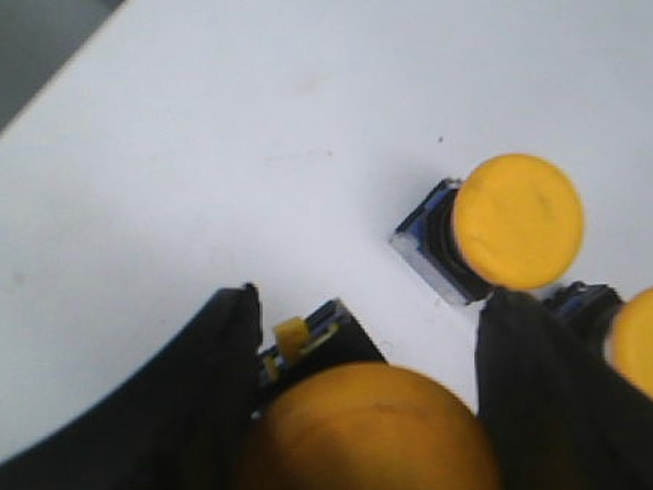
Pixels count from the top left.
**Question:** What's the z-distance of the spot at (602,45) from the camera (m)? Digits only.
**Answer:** 0.291

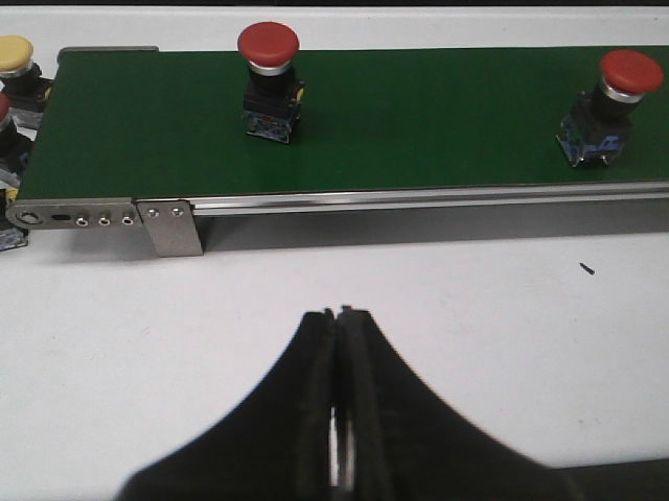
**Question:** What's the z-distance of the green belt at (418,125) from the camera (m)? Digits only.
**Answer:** 0.387

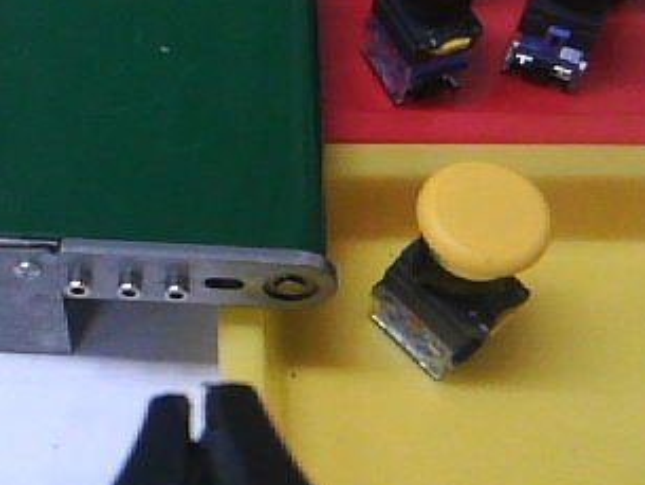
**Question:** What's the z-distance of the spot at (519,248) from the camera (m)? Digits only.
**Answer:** 0.298

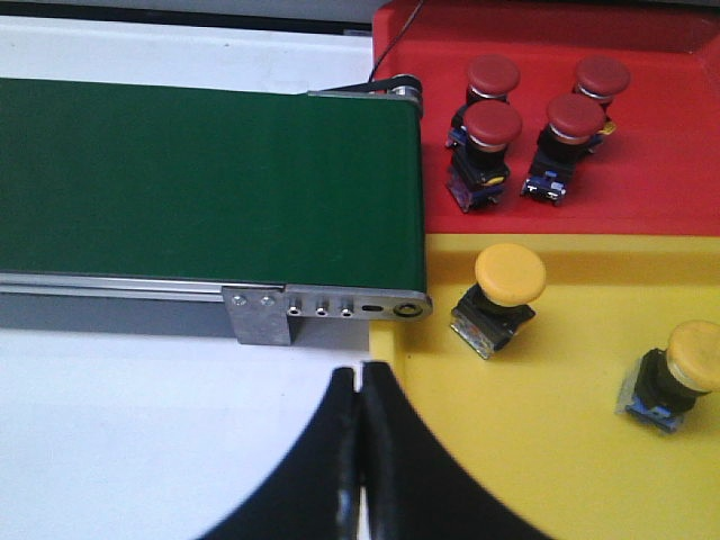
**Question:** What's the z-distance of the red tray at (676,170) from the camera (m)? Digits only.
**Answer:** 0.443

